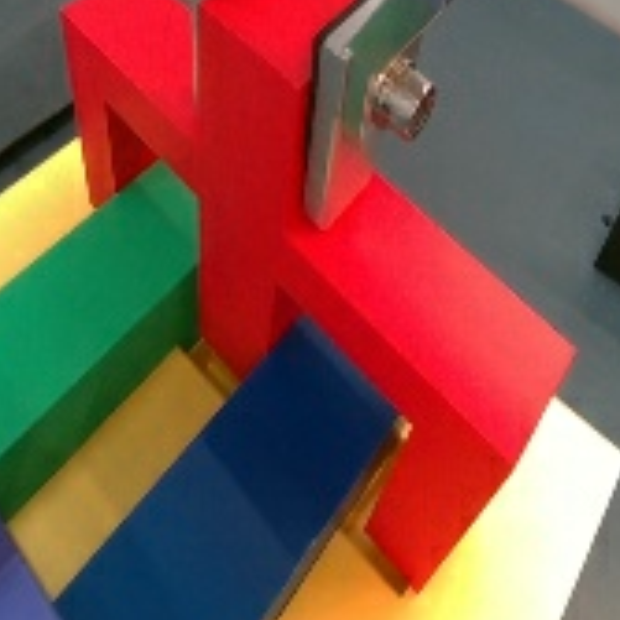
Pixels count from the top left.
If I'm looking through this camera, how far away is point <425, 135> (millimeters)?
365 mm from the camera.

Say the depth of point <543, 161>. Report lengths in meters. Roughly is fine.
It's about 0.36 m away.

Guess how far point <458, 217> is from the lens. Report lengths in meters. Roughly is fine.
About 0.33 m from the camera.

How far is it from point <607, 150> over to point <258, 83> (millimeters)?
317 mm

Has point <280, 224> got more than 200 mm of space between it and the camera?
no

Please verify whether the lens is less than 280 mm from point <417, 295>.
yes

